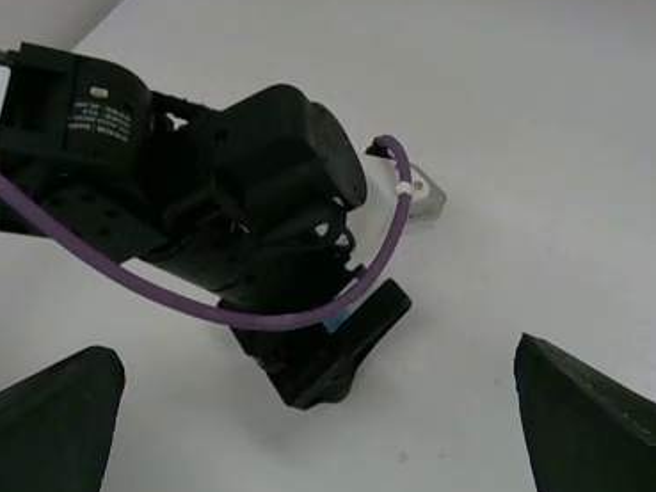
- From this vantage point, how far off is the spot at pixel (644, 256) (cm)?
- Estimated at 49.6 cm.
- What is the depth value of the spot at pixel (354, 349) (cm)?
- Its depth is about 43.5 cm.
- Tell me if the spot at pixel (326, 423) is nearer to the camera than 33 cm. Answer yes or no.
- No
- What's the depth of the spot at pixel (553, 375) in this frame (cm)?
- Somewhere near 12.3 cm.
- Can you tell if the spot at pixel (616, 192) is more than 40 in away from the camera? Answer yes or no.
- No
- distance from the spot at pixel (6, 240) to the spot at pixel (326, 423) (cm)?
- Best guess: 40.7 cm.
